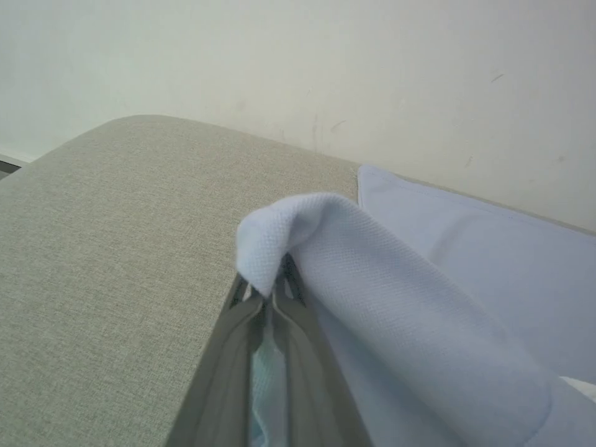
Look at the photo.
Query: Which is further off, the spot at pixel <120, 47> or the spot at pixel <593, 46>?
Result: Of the two, the spot at pixel <120, 47> and the spot at pixel <593, 46>, the farther is the spot at pixel <120, 47>.
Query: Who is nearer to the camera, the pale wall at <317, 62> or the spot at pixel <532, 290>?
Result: Weighing the pale wall at <317, 62> against the spot at pixel <532, 290> for camera distance, the nearer is the spot at pixel <532, 290>.
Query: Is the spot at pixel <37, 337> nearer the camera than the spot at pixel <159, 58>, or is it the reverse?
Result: Between the spot at pixel <37, 337> and the spot at pixel <159, 58>, the one that comes first in depth is the spot at pixel <37, 337>.
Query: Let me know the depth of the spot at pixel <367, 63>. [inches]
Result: Along the camera's viewing axis, the spot at pixel <367, 63> is 19.0 in out.
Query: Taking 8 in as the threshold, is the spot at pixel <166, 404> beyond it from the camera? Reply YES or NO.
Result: NO.
